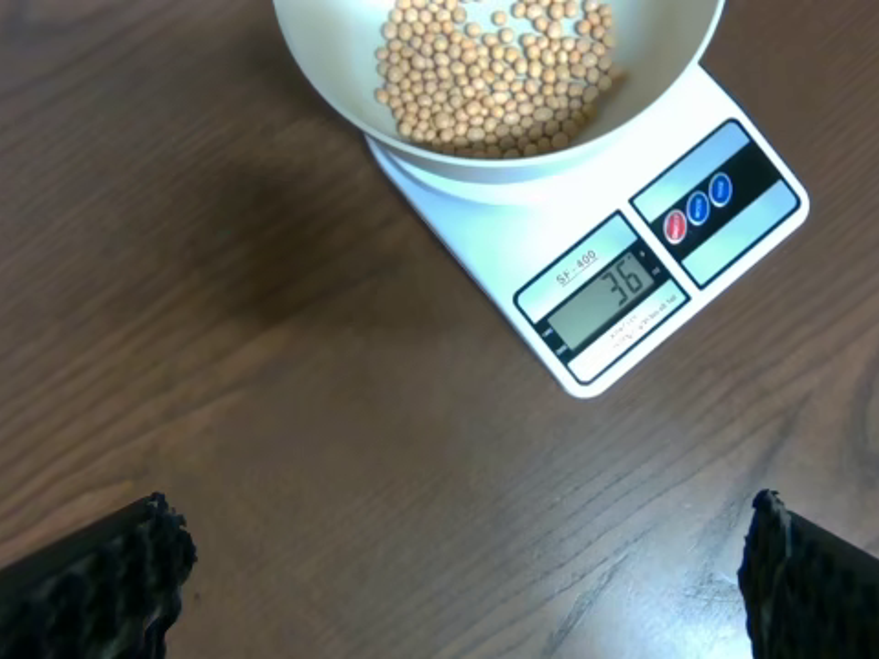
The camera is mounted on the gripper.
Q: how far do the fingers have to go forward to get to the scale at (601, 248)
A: 20.4 centimeters
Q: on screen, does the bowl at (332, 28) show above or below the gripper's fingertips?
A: above
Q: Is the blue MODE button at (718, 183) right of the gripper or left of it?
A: right
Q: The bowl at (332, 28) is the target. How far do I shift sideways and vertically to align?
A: 6.0 centimeters to the left and 7.6 centimeters up
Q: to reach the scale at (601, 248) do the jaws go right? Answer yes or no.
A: yes
